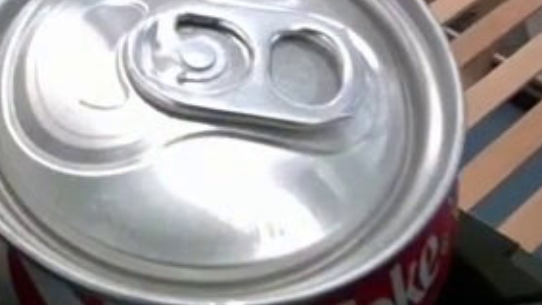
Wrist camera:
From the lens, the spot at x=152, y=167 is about 7cm away.
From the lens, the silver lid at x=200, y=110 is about 7cm away.
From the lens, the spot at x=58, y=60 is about 7cm away.
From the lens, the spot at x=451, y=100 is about 8cm away.
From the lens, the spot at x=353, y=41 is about 8cm away.
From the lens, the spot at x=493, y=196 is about 29cm away.
